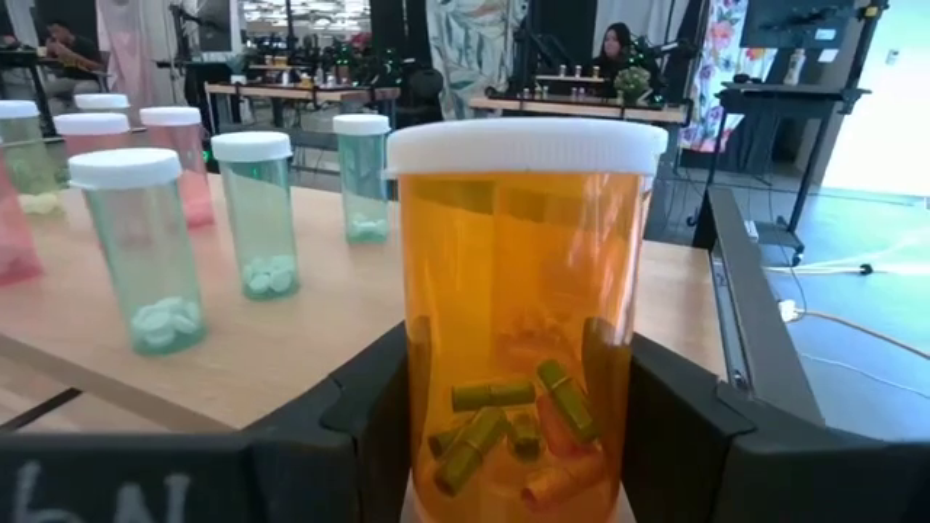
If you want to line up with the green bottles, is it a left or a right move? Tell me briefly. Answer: Left, I think.
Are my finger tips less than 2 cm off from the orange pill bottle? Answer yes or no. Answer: no
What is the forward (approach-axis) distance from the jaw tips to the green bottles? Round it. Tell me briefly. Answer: About 8 cm.
